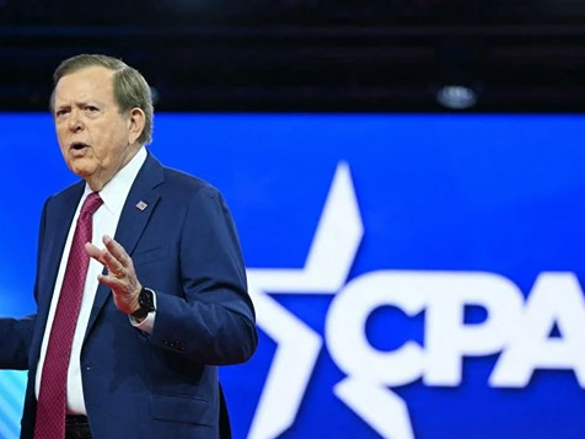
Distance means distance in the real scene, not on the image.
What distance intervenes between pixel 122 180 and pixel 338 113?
15.5 feet

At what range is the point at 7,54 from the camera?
34.3 ft

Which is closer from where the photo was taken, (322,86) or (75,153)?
(75,153)

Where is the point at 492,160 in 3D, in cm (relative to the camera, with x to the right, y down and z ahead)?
(75, -22, 1011)

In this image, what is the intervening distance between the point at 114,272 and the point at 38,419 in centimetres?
68

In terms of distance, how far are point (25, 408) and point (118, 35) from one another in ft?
16.9

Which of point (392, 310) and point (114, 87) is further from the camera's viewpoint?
point (392, 310)

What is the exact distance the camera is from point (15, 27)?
10356mm

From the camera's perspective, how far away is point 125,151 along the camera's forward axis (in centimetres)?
554

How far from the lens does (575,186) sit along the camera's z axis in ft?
33.1

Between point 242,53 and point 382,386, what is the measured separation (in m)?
1.41

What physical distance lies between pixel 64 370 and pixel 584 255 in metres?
5.09

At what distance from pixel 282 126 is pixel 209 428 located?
4973mm

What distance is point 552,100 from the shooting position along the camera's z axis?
33.4ft

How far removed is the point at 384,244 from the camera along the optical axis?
33.1 feet

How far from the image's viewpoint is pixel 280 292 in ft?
33.0

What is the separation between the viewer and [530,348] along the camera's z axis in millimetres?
9933

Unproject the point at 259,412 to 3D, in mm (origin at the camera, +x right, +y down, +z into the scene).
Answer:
(-122, 721, 10009)

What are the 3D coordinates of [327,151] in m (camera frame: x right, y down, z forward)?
(0.13, -0.26, 10.15)

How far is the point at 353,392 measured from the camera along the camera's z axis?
32.7ft

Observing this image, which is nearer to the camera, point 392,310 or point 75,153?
point 75,153
